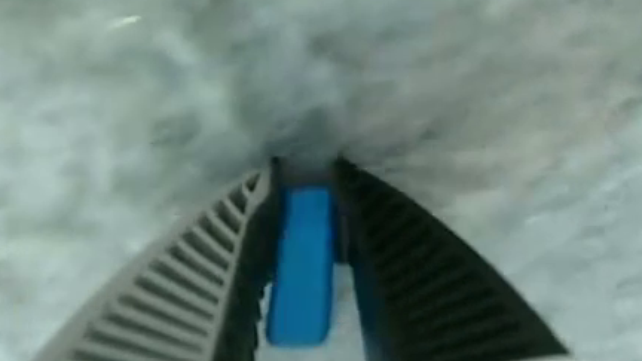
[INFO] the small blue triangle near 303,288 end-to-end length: 2.5 centimeters
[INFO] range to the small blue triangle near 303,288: 10.2 centimeters
